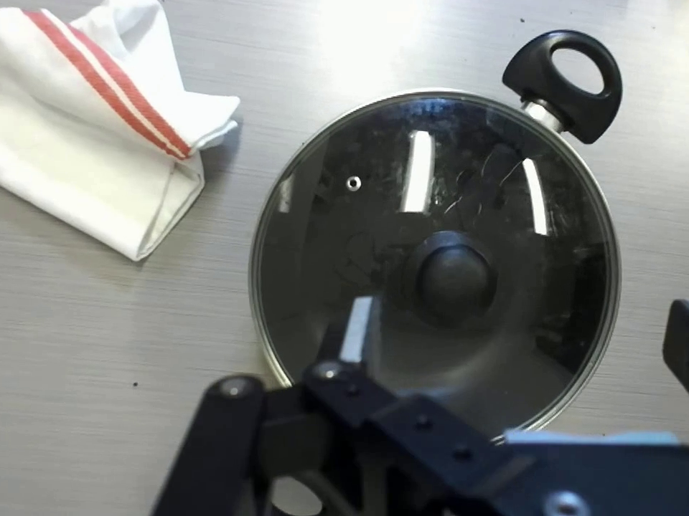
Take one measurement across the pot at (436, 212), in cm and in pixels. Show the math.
Actual span ≈ 23.5 cm
Opposite edges: (256, 231), (614, 234)
Span in the image = √((614 − 256)² + (234 − 231)²) = 358 px
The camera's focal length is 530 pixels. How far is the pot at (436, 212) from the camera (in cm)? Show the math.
Distance = focal length × actual span ÷ span in the image = 530 × 23.5 ÷ 358 = 34.8 cm
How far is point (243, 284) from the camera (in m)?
0.435
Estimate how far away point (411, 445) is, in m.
0.086
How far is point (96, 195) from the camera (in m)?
0.407
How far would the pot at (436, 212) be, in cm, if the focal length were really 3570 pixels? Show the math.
Distance = focal length × actual span ÷ span in the image = 3570 × 23.5 ÷ 358 = 234.3 cm
